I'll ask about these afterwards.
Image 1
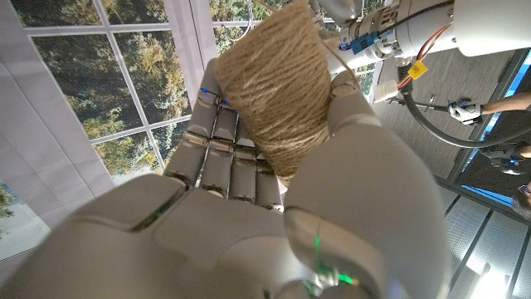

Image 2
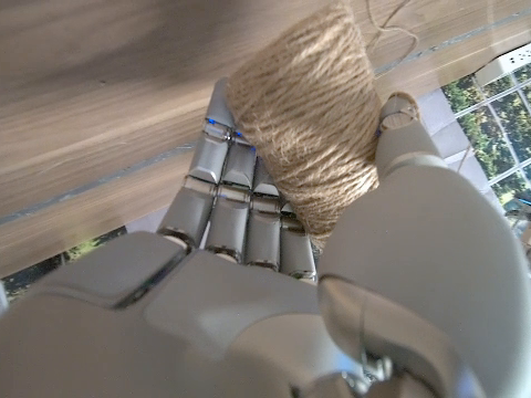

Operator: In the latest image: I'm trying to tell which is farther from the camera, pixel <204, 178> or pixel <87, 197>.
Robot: Pixel <87, 197>.
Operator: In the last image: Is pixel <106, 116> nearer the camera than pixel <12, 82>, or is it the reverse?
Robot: Pixel <12, 82>.
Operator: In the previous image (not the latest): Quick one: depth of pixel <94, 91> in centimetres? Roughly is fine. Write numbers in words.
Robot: Forty centimetres.
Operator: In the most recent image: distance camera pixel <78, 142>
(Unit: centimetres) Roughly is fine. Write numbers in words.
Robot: Twenty-two centimetres.
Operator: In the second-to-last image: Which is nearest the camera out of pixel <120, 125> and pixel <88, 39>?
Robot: Pixel <88, 39>.
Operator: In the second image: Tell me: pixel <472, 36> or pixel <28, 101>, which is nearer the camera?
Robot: Pixel <28, 101>.
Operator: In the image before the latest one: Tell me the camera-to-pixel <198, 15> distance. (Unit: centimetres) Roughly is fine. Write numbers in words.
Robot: Forty-five centimetres.
